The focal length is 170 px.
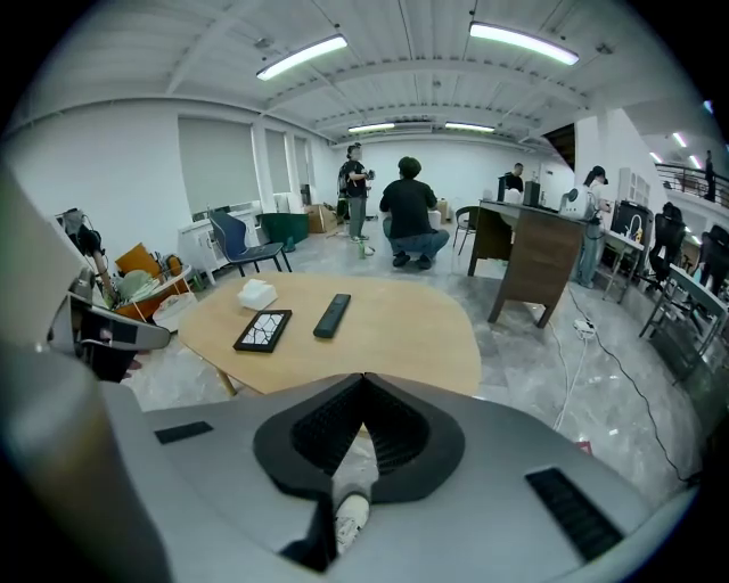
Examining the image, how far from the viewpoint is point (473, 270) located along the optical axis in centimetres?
154.1

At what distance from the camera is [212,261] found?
1762mm

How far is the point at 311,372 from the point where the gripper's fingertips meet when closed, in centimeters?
25.1

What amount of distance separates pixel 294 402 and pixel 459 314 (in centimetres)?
47.0

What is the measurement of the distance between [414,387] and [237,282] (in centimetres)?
86.6

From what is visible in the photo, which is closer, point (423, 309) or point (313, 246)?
point (423, 309)

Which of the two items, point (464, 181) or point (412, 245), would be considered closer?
point (412, 245)

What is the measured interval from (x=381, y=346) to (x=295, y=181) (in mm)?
4682

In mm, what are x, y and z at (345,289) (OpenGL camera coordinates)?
(-56, -5, -584)

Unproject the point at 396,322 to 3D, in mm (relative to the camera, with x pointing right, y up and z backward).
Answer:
(89, -87, -423)

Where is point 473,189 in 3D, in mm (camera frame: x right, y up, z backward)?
(3070, 2731, -3829)

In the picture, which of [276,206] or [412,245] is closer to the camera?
[412,245]

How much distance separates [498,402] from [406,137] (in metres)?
5.737

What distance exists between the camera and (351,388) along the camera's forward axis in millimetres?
91

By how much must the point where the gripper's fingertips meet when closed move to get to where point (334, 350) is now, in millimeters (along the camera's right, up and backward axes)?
(-54, -82, -252)

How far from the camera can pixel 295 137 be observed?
132.12 inches

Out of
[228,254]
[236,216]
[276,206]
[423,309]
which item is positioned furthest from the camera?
[276,206]

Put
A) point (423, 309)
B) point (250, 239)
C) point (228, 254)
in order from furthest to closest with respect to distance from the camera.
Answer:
point (250, 239) > point (228, 254) > point (423, 309)

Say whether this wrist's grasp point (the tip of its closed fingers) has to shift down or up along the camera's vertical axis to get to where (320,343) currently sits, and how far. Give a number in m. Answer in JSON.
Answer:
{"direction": "down", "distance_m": 0.074}

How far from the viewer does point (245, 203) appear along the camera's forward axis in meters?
2.698

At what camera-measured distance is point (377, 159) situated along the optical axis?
14.367 feet

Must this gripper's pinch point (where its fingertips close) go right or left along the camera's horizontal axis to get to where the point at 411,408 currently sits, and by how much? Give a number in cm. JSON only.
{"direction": "right", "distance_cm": 2.9}

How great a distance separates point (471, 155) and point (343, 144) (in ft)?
12.212

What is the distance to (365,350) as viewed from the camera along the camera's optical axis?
13.94 inches

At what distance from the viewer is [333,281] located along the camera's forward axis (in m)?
0.642

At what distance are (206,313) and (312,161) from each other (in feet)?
16.831

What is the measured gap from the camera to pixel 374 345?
0.364 m
